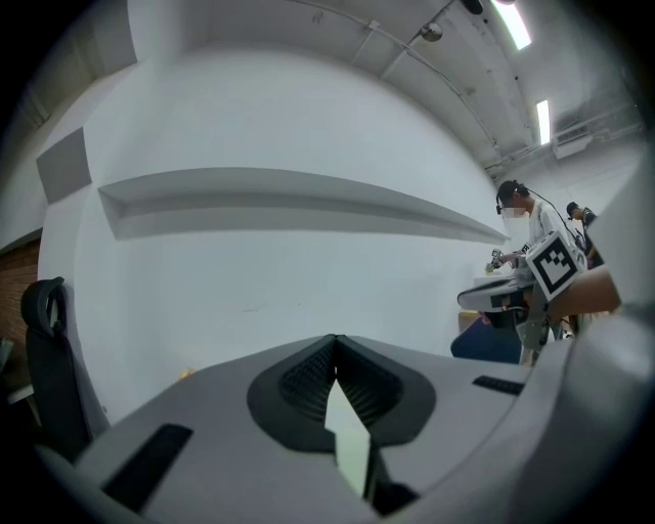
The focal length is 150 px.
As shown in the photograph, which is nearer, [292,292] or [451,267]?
[292,292]

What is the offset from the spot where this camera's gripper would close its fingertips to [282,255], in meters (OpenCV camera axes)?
(-0.179, -0.076, 0.445)

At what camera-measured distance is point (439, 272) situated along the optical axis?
3.037 ft

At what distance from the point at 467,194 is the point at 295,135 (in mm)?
1515

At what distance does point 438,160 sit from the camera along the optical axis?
918 mm

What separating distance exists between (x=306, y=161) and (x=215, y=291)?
0.537 m

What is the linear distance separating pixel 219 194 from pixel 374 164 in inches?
25.12

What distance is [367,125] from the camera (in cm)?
63.4

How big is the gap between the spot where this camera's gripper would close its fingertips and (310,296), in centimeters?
47.7

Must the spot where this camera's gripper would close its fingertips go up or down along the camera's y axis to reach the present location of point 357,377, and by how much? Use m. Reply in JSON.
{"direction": "down", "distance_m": 0.018}

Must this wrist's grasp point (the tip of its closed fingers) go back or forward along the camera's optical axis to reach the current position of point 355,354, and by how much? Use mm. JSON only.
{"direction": "back", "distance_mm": 26}

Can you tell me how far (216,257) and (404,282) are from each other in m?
0.860

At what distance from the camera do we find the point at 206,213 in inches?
18.17

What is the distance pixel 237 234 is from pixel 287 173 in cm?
27.3

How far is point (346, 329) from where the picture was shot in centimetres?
61.1

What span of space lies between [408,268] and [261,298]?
0.744m

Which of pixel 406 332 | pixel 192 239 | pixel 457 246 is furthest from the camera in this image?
pixel 457 246

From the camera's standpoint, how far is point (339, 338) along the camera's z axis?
0.101 metres

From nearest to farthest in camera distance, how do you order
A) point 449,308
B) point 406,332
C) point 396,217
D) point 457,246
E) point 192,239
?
1. point 192,239
2. point 406,332
3. point 396,217
4. point 449,308
5. point 457,246

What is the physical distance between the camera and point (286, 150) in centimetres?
44.2

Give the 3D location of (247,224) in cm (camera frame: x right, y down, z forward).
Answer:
(-30.0, -13.4, 51.7)

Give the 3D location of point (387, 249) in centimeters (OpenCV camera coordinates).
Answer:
(29.4, -6.2, 75.5)

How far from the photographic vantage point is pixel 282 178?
0.477m

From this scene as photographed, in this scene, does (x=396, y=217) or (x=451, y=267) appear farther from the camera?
(x=451, y=267)

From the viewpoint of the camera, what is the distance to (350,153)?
0.547 meters

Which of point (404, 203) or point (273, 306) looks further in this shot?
point (404, 203)

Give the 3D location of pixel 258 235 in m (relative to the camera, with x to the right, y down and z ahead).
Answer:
(-0.258, -0.093, 0.529)
